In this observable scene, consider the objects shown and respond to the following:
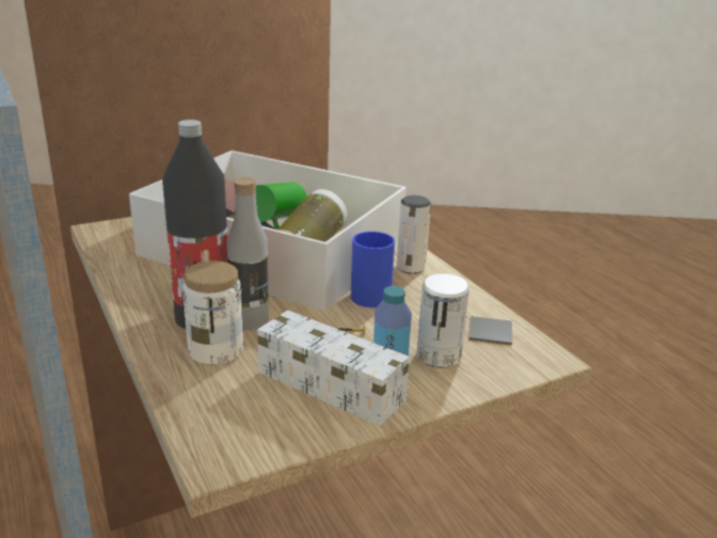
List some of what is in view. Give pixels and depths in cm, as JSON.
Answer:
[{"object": "tile", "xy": [491, 330], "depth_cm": 113.3}, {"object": "box", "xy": [333, 366], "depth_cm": 93.0}, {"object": "jar", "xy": [212, 313], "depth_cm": 98.7}, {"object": "mug", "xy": [371, 267], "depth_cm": 116.0}]

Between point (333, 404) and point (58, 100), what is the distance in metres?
0.88

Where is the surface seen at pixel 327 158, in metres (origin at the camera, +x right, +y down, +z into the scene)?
(-0.076, -0.266, 1.751)

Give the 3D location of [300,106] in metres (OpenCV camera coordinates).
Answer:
(-0.133, -0.371, 1.662)

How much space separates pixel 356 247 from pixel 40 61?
727 millimetres

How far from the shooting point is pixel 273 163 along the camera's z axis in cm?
148.0

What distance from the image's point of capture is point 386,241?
1202mm

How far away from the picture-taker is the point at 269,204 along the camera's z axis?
128.4cm

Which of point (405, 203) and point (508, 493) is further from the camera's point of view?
point (508, 493)

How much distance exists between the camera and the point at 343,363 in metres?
0.92

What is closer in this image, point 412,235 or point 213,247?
point 213,247

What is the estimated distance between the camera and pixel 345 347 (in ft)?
3.13

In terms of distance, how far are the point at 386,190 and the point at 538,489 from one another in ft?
3.81

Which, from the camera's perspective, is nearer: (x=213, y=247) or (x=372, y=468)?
(x=213, y=247)

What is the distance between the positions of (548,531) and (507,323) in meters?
1.05

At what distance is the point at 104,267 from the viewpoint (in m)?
1.29

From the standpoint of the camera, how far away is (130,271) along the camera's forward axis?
1279 millimetres

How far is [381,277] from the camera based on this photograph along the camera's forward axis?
46.09 inches
